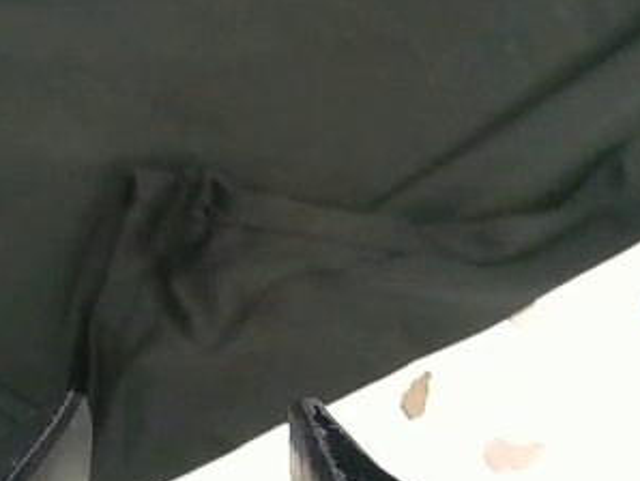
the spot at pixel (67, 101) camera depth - 0.209 m
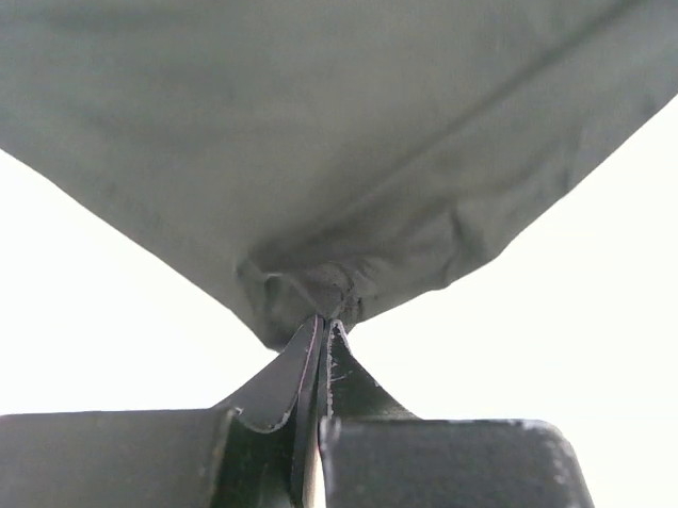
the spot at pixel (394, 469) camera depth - 0.031 m
